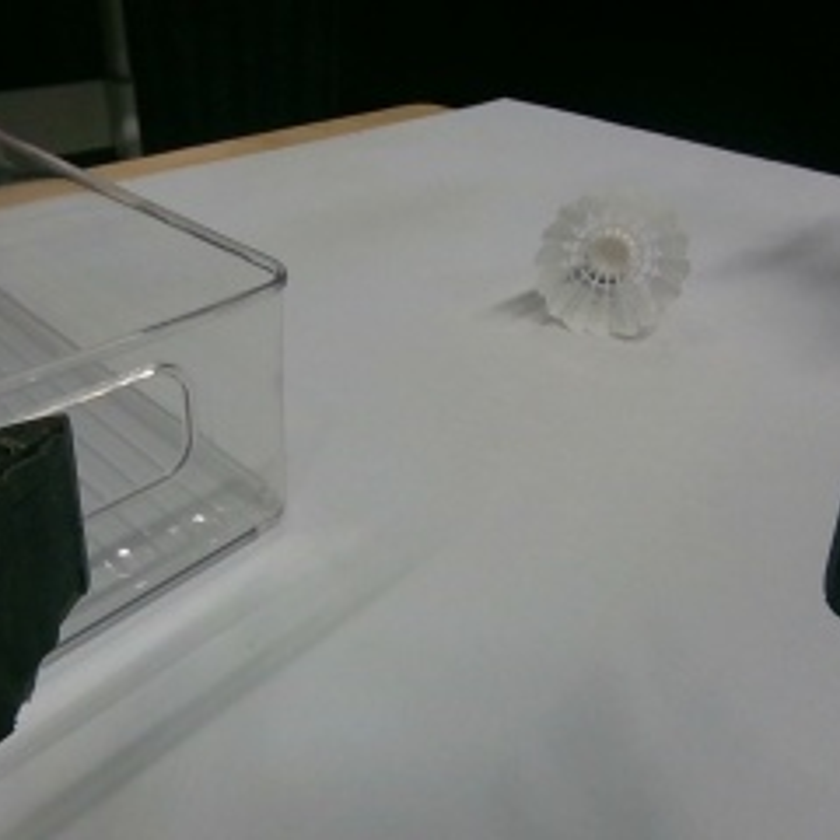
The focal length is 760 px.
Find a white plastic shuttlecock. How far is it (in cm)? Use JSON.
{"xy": [614, 250], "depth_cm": 33.2}
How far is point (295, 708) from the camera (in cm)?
17.5
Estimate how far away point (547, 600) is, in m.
0.208
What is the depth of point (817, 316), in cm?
36.7
